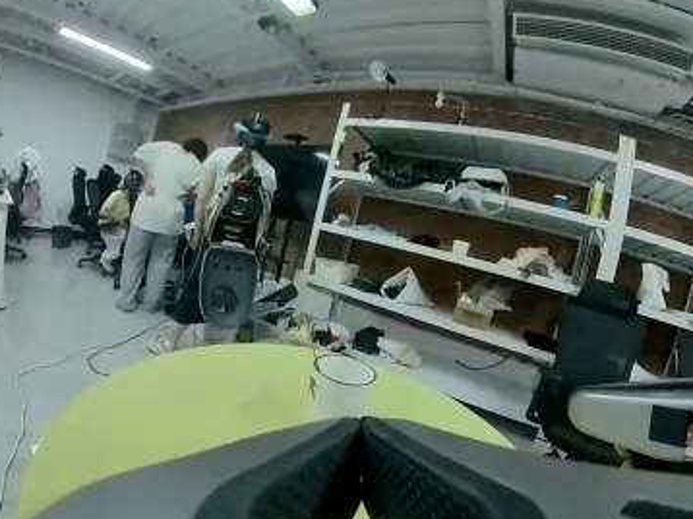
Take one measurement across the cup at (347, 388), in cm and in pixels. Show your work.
Physical size ~ 7.5 cm
Endpoints: (308, 388), (370, 388)
Size in the image = 370 - 308 = 62 px
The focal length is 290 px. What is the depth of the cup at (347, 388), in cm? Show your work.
Distance = focal length * physical size / size in the image = 290 * 7.5 / 62 = 35.1 cm
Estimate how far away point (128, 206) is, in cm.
300.4
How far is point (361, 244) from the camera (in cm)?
298.2
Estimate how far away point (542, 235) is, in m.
2.299
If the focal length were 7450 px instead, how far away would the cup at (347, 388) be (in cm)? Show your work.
Distance = focal length * physical size / size in the image = 7450 * 7.5 / 62 = 901.2 cm
